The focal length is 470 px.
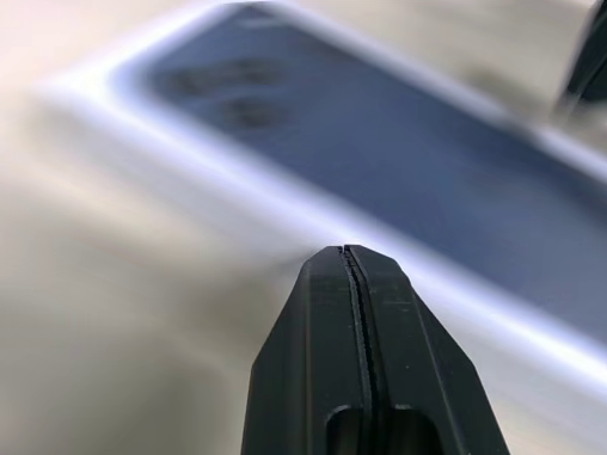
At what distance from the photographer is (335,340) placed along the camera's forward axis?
0.213 ft

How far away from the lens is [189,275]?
10.9cm

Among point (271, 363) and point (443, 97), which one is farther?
point (443, 97)

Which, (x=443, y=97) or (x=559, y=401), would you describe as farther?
(x=443, y=97)

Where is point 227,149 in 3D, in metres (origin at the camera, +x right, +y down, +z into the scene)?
(-0.017, -0.018, 0.108)

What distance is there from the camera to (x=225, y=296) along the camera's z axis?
10.8 centimetres

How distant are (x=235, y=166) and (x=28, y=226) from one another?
0.052m

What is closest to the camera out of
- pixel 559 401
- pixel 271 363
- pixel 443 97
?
pixel 271 363

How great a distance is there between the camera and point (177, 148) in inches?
4.22

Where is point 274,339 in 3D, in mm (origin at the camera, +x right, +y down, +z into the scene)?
(-4, 17, 71)

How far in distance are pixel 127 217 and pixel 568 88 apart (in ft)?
0.409

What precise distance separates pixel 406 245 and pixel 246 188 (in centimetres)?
3.7

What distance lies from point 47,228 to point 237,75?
0.198ft

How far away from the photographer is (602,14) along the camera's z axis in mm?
131

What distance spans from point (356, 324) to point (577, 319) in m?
0.060

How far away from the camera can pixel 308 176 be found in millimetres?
107

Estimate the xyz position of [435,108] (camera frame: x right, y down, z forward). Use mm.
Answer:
(40, -36, 142)

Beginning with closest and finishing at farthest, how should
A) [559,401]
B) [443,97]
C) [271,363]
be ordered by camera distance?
[271,363] → [559,401] → [443,97]

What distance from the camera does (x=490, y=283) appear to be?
9.9 centimetres

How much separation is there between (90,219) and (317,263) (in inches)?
2.44

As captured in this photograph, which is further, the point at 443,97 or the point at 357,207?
the point at 443,97

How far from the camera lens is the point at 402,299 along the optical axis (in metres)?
0.071

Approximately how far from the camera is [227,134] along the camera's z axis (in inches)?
4.34
